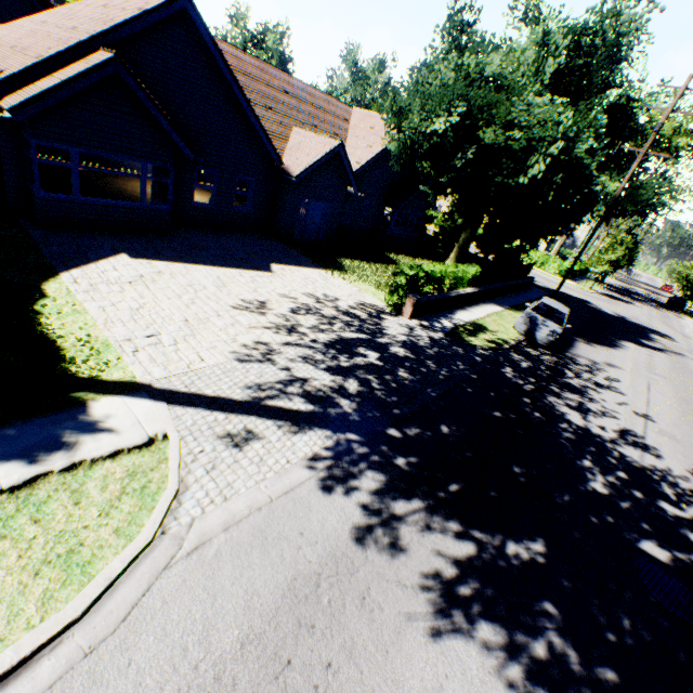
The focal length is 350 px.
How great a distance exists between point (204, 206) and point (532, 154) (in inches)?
588

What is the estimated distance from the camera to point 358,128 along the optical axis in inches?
925

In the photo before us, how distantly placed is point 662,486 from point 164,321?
44.2 feet

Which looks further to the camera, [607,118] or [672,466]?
[607,118]

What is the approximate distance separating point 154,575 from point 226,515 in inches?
41.9

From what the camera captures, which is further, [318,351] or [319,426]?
[318,351]

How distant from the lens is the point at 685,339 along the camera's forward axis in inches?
1172

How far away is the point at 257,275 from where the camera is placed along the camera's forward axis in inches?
520

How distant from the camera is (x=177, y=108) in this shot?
13.2 m

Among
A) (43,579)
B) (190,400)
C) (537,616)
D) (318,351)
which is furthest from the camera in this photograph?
(318,351)

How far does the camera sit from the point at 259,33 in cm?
7362

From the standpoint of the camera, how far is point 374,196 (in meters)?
24.1

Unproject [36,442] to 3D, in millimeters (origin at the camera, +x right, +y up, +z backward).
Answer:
(-4442, -1372, -4961)

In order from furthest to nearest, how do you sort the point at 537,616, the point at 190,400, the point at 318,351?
the point at 318,351 > the point at 190,400 > the point at 537,616

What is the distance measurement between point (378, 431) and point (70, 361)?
6.17m

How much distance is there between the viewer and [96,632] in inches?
139

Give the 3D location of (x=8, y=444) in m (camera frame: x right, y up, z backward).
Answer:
(-4.70, -1.36, -4.82)

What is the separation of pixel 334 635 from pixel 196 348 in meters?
6.27

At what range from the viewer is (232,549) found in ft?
15.0

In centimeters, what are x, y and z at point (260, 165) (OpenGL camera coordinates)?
(-419, 882, -1686)

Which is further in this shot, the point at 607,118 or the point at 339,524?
the point at 607,118

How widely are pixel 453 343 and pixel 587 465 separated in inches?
223

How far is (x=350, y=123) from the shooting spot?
945 inches
